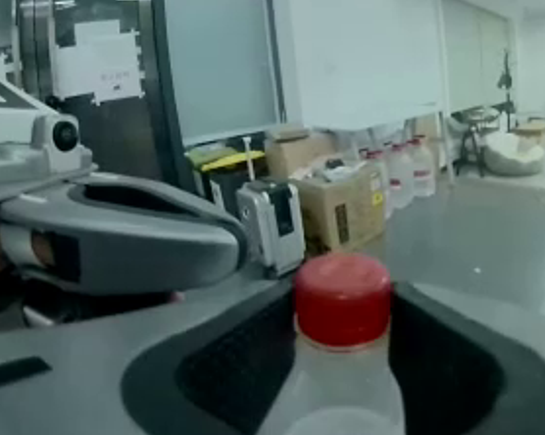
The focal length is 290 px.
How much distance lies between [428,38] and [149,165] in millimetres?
3385

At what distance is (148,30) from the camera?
1834 millimetres

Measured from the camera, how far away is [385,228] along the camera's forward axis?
2.056 metres

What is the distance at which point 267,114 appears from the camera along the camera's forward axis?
2.506 meters

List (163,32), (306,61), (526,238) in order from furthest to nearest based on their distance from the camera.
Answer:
(306,61) > (163,32) > (526,238)

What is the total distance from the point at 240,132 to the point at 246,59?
0.619 meters

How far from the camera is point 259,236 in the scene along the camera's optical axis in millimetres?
1587

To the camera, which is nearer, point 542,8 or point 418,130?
point 418,130

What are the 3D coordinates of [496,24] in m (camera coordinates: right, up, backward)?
(4.293, 3.639, -3.780)

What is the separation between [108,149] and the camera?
6.634 feet

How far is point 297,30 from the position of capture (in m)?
2.055

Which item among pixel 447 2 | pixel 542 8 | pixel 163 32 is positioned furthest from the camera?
pixel 542 8

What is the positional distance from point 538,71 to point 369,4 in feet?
17.710

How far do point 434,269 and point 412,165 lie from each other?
42.72 inches

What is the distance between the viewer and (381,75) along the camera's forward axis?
2.599 metres

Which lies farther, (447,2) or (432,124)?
(447,2)

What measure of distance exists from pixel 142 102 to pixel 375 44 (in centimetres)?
220.9

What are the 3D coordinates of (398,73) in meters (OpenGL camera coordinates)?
(1.344, 1.544, -2.718)

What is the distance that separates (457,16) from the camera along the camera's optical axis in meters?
3.140

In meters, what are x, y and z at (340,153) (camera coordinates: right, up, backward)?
(0.487, 0.457, -2.081)

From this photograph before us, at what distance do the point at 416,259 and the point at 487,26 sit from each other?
512.6 cm

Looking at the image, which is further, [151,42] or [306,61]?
[306,61]

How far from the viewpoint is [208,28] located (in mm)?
2050
